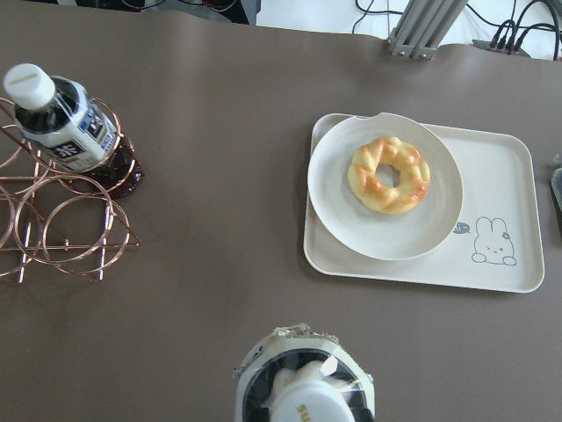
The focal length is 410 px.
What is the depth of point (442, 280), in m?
0.504
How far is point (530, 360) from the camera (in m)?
0.486
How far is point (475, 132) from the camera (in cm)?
56.8
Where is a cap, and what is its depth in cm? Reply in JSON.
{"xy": [30, 87], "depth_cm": 29.9}
